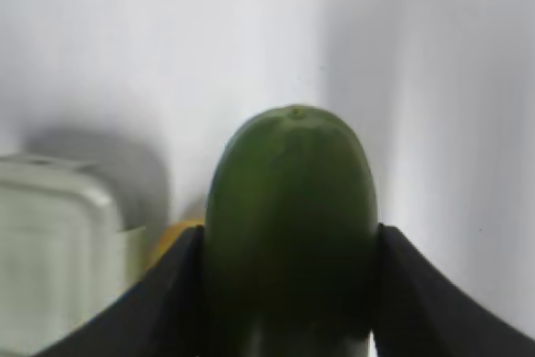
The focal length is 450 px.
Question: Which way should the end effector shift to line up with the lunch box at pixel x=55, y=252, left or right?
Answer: Easy: left.

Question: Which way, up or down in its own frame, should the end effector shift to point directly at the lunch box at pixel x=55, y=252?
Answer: It's down.

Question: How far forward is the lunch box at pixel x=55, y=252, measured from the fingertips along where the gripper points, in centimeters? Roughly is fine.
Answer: 10 centimeters from the fingertips.

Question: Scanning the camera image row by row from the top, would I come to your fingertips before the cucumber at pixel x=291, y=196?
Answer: No.

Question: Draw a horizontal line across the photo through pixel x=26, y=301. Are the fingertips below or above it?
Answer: In the photo, the fingertips are above pixel x=26, y=301.

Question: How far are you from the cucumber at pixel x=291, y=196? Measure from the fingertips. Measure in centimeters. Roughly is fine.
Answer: The cucumber at pixel x=291, y=196 is 3 centimeters away.

